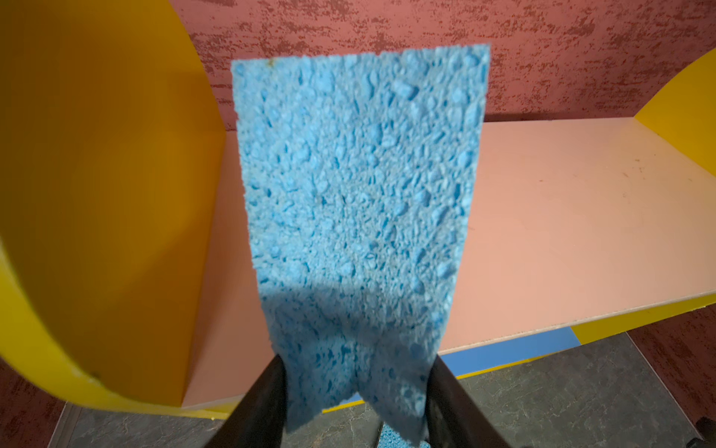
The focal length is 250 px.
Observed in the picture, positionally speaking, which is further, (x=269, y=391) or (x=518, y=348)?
(x=518, y=348)

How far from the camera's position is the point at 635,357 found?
0.556 meters

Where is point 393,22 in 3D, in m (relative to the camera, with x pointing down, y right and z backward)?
(-0.225, 0.046, -0.304)

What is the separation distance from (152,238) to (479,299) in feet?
0.591

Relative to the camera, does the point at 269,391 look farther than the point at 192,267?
No

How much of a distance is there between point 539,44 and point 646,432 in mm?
683

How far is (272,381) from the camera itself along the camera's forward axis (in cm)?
7.9

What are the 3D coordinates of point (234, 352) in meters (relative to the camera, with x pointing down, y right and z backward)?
(0.063, -0.063, -0.131)

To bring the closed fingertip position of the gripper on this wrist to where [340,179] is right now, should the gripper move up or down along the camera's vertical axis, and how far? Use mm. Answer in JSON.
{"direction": "up", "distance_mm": 62}

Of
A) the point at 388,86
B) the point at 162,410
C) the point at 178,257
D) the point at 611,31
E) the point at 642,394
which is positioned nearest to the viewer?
the point at 388,86

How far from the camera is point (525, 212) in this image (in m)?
0.208

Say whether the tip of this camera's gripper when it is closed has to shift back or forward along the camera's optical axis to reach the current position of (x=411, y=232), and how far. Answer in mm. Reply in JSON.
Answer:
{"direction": "back", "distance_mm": 24}

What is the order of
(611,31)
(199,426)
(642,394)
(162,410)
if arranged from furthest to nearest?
(642,394) → (199,426) → (611,31) → (162,410)

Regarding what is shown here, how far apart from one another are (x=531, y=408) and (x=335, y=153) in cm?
64.6

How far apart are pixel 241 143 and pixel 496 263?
0.177 m

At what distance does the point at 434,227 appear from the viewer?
6.9 centimetres

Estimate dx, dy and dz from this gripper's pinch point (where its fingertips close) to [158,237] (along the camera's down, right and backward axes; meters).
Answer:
(-0.045, -0.089, -0.021)

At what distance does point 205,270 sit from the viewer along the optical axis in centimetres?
15.6

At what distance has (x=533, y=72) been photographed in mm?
383

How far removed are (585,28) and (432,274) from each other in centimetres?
48.1

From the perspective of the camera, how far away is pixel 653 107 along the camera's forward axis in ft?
0.997

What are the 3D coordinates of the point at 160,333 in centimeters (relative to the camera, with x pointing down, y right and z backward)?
(4.4, -8.3, -10.8)

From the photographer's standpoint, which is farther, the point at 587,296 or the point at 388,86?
the point at 587,296

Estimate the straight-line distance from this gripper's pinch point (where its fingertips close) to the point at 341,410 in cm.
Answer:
45.1

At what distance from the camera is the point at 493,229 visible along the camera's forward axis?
0.195 m

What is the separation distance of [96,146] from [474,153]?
12.3 centimetres

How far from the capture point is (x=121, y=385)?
3.31 inches
